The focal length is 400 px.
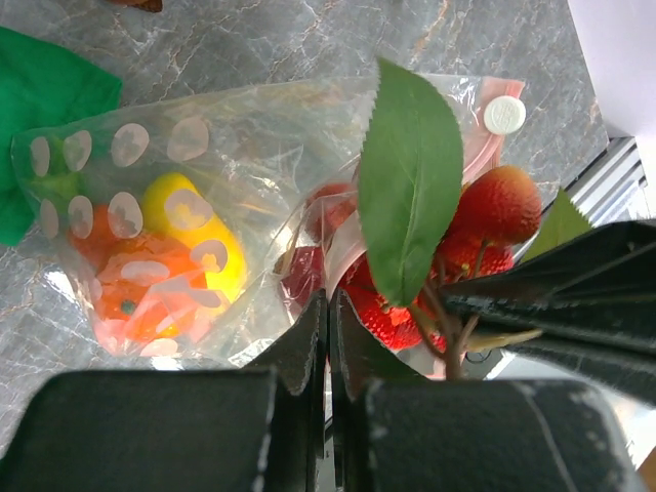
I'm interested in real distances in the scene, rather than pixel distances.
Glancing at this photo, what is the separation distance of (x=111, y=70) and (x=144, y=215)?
0.153 metres

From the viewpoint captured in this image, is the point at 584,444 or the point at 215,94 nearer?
the point at 584,444

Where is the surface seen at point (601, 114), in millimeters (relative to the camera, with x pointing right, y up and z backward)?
(398, 199, -593)

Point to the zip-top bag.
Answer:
(205, 154)

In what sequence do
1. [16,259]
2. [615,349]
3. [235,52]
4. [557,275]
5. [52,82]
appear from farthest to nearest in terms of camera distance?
[235,52] → [16,259] → [52,82] → [557,275] → [615,349]

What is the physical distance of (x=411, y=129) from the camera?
0.425ft

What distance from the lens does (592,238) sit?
0.153 meters

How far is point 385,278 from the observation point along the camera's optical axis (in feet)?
0.462

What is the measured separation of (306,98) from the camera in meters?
0.381

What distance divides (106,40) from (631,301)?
37.1 centimetres

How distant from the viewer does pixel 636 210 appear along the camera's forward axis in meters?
0.637

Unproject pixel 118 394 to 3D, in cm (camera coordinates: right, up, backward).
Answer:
(-1.8, -1.2, -3.3)

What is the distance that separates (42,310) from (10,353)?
0.132 ft

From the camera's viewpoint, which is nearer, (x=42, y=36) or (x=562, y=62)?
(x=42, y=36)

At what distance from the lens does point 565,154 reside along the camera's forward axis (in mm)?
550

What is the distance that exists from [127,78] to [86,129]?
0.204ft

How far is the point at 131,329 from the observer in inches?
10.24

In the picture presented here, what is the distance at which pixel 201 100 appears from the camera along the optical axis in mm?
343
